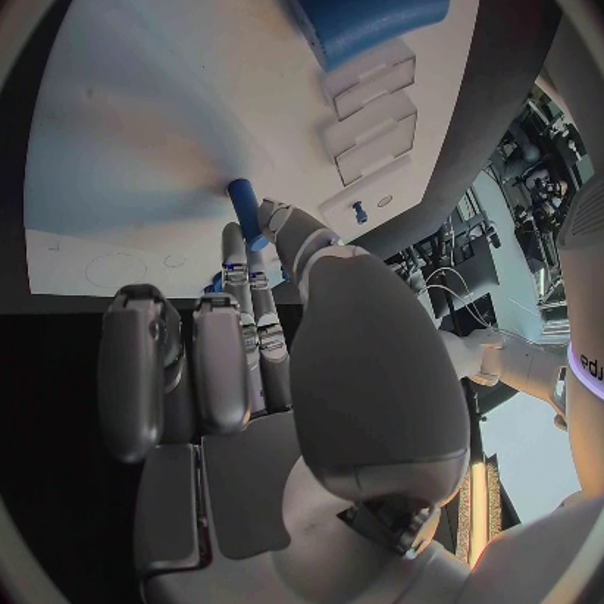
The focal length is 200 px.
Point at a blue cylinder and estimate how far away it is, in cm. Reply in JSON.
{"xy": [244, 200], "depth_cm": 11.6}
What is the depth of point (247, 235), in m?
0.115
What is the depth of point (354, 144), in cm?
11.7
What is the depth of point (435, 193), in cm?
30.0
